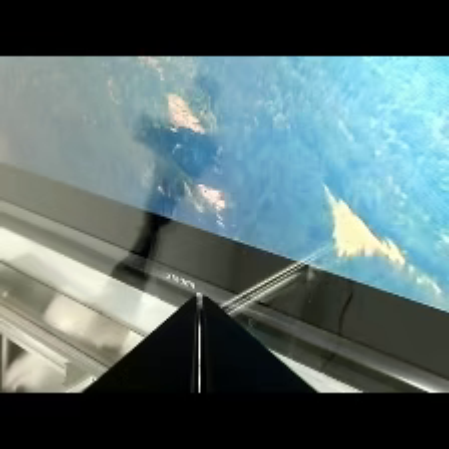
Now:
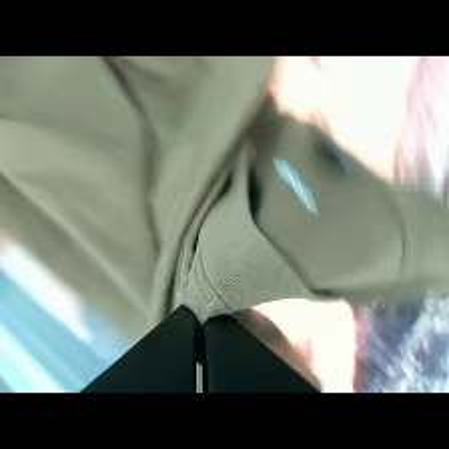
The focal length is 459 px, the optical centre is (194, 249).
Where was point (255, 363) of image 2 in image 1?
on the gripper
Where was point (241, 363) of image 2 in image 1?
on the gripper
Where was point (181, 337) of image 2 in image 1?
on the gripper
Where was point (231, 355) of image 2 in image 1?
on the gripper
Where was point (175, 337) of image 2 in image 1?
on the gripper
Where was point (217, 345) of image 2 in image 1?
on the gripper
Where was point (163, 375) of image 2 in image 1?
on the gripper
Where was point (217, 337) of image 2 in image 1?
on the gripper
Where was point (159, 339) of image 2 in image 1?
on the gripper
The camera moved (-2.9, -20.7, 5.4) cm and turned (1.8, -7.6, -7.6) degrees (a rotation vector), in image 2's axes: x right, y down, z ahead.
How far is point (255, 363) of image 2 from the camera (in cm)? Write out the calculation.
Match in image 1: it moves with the camera, so can't triangulate
Depth ≈ 11.3 cm
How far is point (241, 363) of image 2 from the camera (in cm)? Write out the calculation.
Match in image 1: it moves with the camera, so can't triangulate
Depth ≈ 11.3 cm
